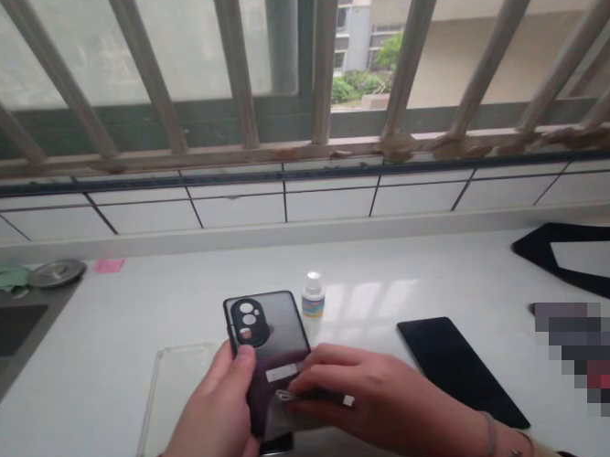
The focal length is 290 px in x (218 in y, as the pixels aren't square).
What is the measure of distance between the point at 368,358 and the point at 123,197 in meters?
0.447

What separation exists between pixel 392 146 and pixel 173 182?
32.4cm

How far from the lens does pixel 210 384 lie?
22.0cm

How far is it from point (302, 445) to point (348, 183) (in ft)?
1.469

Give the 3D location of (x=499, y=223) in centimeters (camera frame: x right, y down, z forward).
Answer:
(34.3, -0.7, 55.5)

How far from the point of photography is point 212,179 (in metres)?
0.441

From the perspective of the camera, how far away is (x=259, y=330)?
274mm

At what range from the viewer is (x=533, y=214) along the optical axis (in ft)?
1.847

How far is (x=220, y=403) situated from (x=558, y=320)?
1.415 ft

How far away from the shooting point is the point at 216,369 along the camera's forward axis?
24.1 centimetres

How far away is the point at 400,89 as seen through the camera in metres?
0.416

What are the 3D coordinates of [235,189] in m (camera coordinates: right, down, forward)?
(-0.109, -0.078, 0.464)

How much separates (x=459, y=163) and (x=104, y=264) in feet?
2.052

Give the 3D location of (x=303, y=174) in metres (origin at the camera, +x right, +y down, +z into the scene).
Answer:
(-0.004, -0.105, 0.461)

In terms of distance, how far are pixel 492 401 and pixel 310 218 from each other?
0.398 meters

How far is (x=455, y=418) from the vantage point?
0.202 metres

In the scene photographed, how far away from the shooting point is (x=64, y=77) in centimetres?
34.8

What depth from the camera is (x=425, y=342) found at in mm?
354
